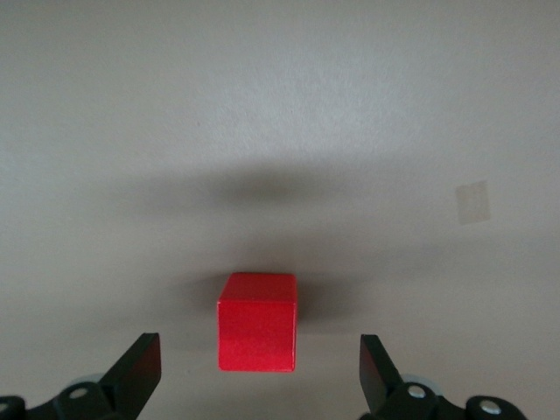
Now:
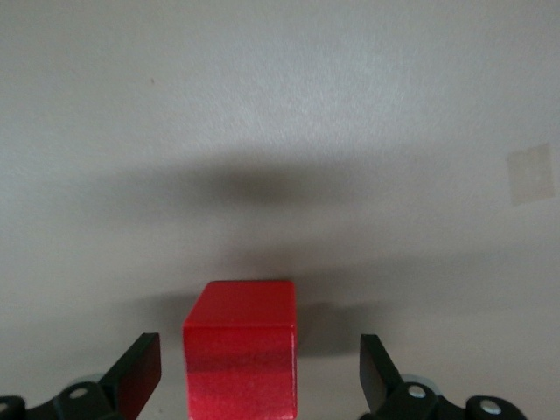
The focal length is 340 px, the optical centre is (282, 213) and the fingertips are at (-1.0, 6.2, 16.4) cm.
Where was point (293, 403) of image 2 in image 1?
[292, 359]
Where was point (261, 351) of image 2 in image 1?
[271, 321]
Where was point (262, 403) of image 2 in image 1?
[271, 359]
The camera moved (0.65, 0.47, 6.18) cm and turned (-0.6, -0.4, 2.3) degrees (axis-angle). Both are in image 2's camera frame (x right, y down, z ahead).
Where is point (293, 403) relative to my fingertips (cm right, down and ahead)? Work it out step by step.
Same point in image 1: (292, 359)
Lens distortion: small
With the camera's turn undone = (292, 359) rotated by (0.6, 0.4, -2.3) degrees = (300, 354)
Disparity in y = 354 − 403 = -49 px
Pixels from centre = 354 − 213 = 141 px
Depth = (focal length × move down − pixels from centre × move ahead) ÷ disparity = (340 × 0.47 − 141 × 6.18) ÷ (-49) = (159.8 − 871.38) ÷ (-49) = -711.58 ÷ (-49) = 14.5 cm
Right of the camera = (x − centre x) × depth ÷ focal length = (293 − 282) × 14.5 ÷ 340 = 0.5 cm
Down from the camera = (y − centre y) × depth ÷ focal length = (403 − 213) × 14.5 ÷ 340 = 8.1 cm
From the fingertips = (right, down, depth) − fingertips = (0.5, 8.1, 14.5) − (-1.0, 6.2, 16.4) = (1.5, 1.9, -1.9) cm
Would the fingertips close on that exact spot? no
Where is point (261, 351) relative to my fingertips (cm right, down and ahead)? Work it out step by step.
Same point in image 1: (271, 321)
Lens distortion: small
With the camera's turn undone = (271, 321) rotated by (0.6, 0.4, -2.3) degrees = (278, 317)
Disparity in y = 317 − 351 = -34 px
Pixels from centre = 317 − 213 = 104 px
Depth = (focal length × move down − pixels from centre × move ahead) ÷ disparity = (340 × 0.47 − 104 × 6.18) ÷ (-34) = (159.8 − 642.72) ÷ (-34) = -482.92 ÷ (-34) = 14.2 cm
Right of the camera = (x − centre x) × depth ÷ focal length = (261 − 282) × 14.2 ÷ 340 = -0.9 cm
Down from the camera = (y − centre y) × depth ÷ focal length = (351 − 213) × 14.2 ÷ 340 = 5.8 cm
From the fingertips = (right, down, depth) − fingertips = (-0.9, 5.8, 14.2) − (-1.0, 6.2, 16.4) = (0.1, -0.4, -2.2) cm
Would the fingertips close on that exact spot? yes
